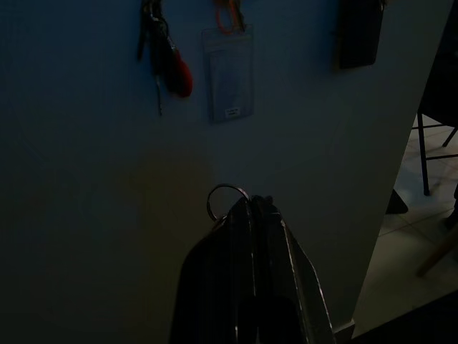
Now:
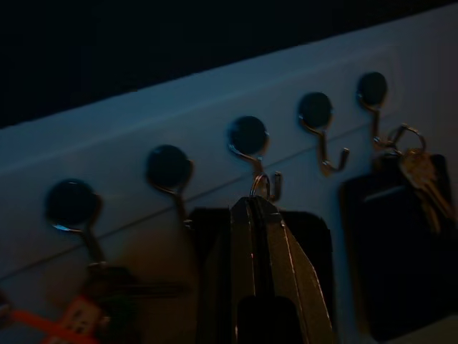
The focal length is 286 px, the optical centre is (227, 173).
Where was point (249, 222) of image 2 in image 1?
on the gripper
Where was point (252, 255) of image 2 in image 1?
on the gripper
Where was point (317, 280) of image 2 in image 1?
on the gripper
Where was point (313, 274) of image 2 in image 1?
on the gripper
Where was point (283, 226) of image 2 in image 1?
on the gripper
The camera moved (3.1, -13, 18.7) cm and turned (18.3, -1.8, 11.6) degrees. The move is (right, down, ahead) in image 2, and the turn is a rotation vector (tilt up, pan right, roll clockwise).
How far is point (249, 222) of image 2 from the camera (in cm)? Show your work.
Match in image 1: it moves with the camera, so can't triangulate
Depth ≈ 8.7 cm
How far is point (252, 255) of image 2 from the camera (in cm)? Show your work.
Match in image 1: it moves with the camera, so can't triangulate
Depth ≈ 7.5 cm
